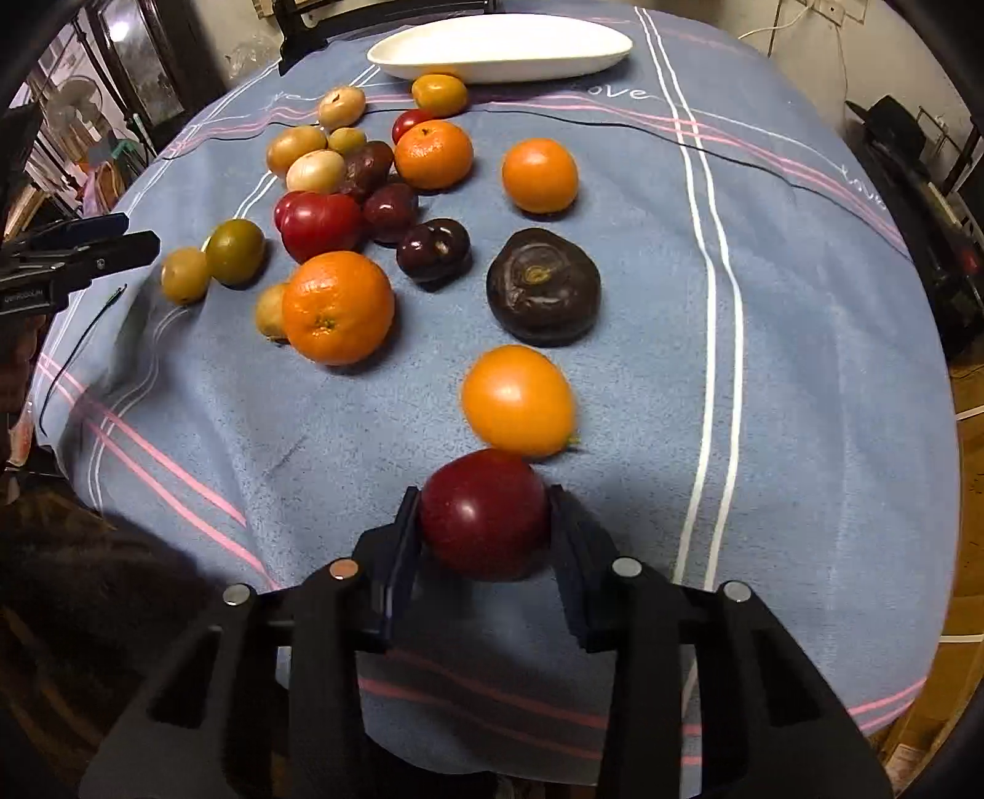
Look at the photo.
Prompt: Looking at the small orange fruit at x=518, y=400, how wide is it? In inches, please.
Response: 1.6 in.

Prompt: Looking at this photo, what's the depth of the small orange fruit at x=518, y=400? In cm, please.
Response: 11.2 cm.

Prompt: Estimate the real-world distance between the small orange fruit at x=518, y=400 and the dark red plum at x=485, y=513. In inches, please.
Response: 1.4 in.

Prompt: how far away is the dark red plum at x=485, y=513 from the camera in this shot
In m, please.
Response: 0.098 m.

